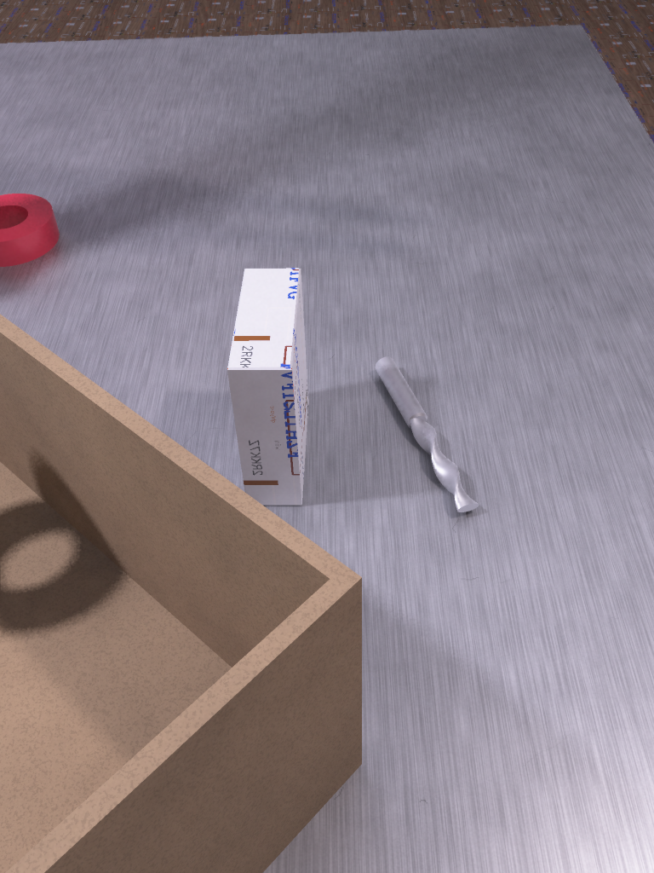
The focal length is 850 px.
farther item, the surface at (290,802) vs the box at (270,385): the box at (270,385)
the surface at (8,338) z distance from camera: 0.323 m
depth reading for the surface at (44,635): 0.365 m
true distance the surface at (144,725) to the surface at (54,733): 0.035 m
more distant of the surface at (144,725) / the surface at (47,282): the surface at (47,282)
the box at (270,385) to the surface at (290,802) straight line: 0.164 m
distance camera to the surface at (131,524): 0.342 m
